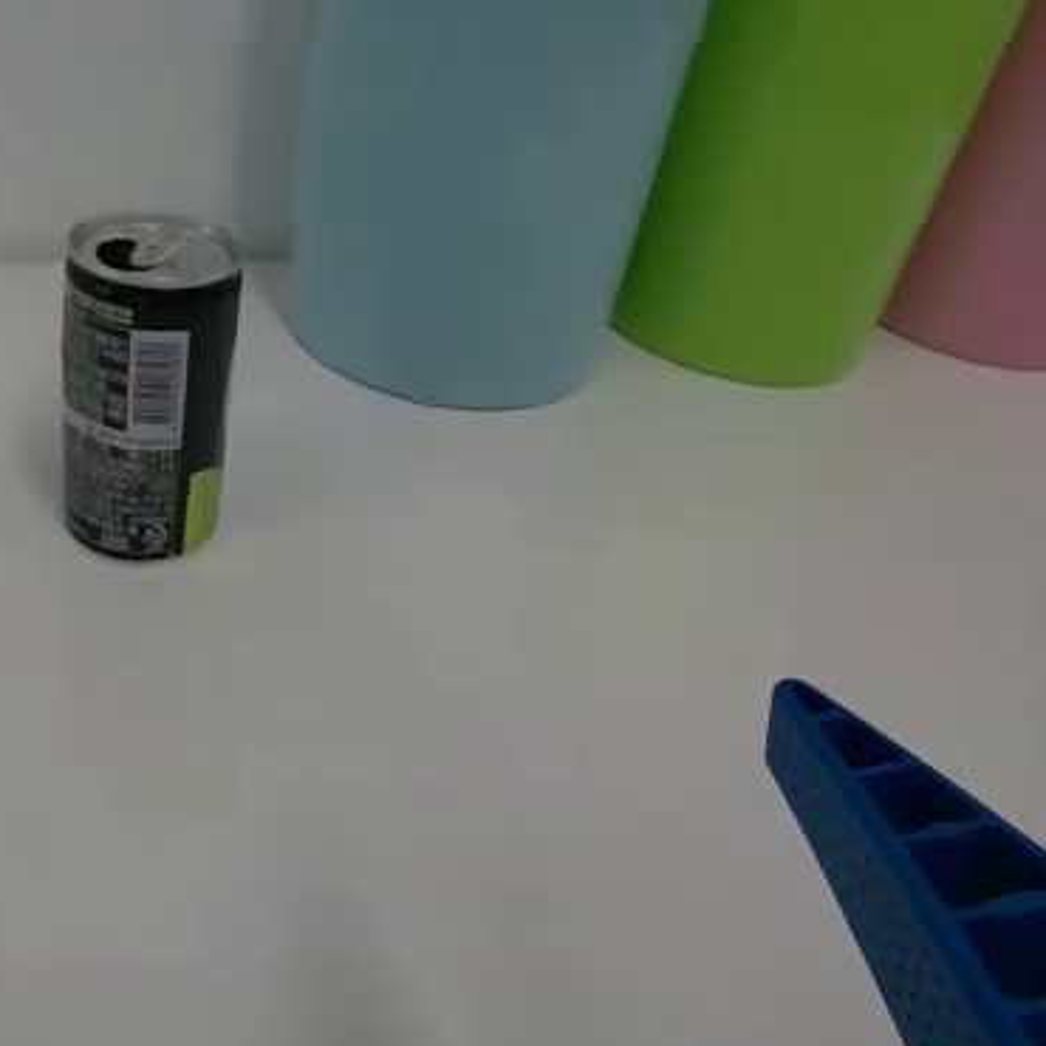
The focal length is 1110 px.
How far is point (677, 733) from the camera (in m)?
0.33
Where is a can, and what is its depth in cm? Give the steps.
Position in the image: (151, 385)
Endpoints: (138, 561), (156, 217)
Size in pixels = sqrt((156 - 138)**2 + (561 - 217)**2) = 344 px
Real size ~ 11.1 cm
Distance = focal length * real size / size in pixels = 1110 * 11.1 / 344 = 35.8 cm
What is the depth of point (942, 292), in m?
0.60
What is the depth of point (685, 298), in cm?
53.1
